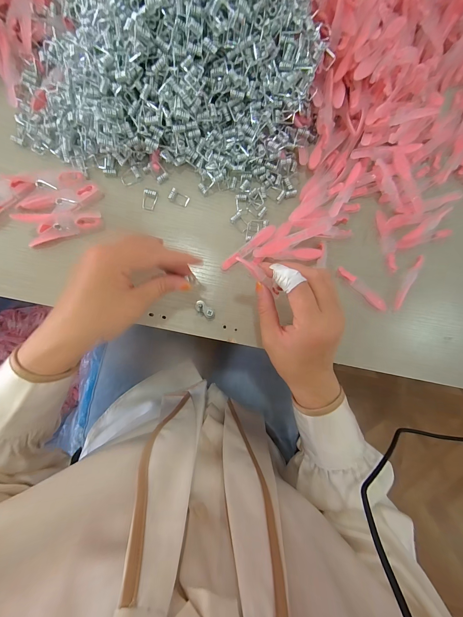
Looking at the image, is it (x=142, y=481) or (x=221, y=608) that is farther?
(x=142, y=481)

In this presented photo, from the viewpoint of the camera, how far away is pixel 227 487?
0.780 feet

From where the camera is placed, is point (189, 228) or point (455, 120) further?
point (455, 120)

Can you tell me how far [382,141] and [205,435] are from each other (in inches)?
15.69

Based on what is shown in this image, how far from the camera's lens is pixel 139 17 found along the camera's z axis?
243 millimetres

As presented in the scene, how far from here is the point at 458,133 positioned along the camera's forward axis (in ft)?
1.163

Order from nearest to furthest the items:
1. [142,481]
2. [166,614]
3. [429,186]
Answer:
1. [166,614]
2. [142,481]
3. [429,186]

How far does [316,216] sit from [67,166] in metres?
0.288

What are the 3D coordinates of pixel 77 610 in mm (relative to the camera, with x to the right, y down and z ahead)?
(-83, 163, 142)

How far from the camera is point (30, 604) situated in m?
0.143

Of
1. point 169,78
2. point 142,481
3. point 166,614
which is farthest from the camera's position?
point 169,78

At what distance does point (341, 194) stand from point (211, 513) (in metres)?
0.350

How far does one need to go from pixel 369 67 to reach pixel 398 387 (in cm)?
110.6

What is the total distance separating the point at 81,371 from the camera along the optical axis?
0.654 meters

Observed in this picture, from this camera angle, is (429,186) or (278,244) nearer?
(278,244)

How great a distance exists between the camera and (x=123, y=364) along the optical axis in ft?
1.493

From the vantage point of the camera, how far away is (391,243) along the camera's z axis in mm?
327

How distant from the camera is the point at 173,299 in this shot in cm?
30.2

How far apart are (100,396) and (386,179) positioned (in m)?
0.533

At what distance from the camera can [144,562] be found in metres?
0.158

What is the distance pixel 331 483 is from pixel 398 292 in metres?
0.231

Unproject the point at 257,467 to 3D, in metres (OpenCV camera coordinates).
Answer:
(0.028, 0.166, 0.276)

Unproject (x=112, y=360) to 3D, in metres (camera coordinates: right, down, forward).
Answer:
(-0.210, 0.091, 0.465)
